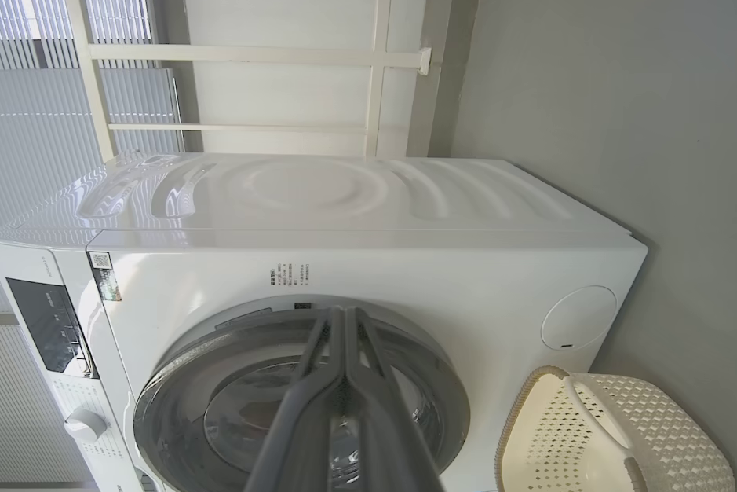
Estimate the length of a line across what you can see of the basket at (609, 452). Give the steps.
True size ≈ 27.2 cm
Edges: (497, 452), (720, 452)
Size in the image = 720 − 497 = 223 px
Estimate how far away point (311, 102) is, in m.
1.148
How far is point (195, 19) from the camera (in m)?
1.063
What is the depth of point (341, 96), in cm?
114.2
